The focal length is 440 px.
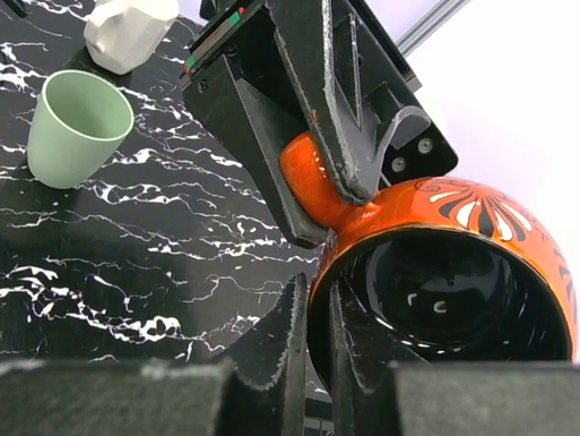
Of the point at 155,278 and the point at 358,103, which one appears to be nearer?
the point at 358,103

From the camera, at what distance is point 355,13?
16.2 centimetres

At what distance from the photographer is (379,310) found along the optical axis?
156 mm

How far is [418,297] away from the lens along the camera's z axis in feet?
0.506

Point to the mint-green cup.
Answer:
(76,125)

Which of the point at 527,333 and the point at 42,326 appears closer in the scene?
the point at 527,333

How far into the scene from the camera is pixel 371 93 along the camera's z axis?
0.610 feet

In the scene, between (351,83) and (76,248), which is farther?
(76,248)

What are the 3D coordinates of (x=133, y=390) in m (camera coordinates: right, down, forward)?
(-0.012, 0.013, 0.034)

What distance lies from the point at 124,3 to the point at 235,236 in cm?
29.7

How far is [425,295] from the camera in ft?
0.504

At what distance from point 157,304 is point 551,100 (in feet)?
2.293

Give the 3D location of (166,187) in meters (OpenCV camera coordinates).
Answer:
(-0.151, -0.038, 0.561)

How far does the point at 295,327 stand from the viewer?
3.99 inches

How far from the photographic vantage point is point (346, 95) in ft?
0.470

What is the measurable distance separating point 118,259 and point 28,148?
135 mm

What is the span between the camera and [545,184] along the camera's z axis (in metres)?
0.709

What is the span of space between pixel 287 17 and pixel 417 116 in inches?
3.09
